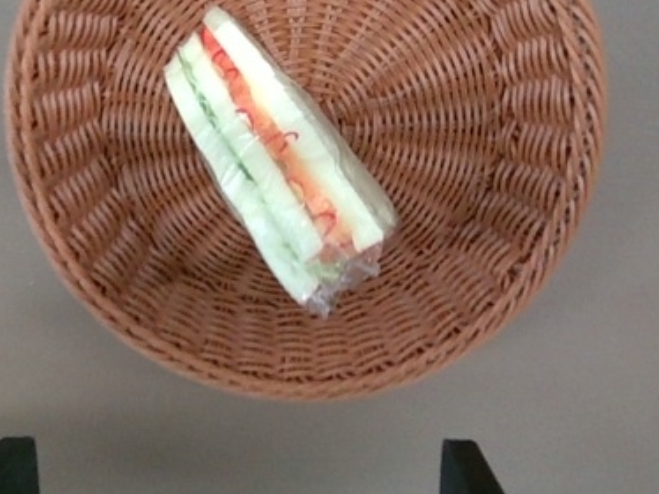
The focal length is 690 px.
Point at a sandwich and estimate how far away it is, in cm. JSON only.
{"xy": [272, 161], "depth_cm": 29.5}
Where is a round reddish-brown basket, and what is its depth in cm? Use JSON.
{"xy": [483, 11], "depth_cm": 35.1}
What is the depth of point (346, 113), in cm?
36.9
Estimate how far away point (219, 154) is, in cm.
31.2
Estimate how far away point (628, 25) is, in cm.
36.7
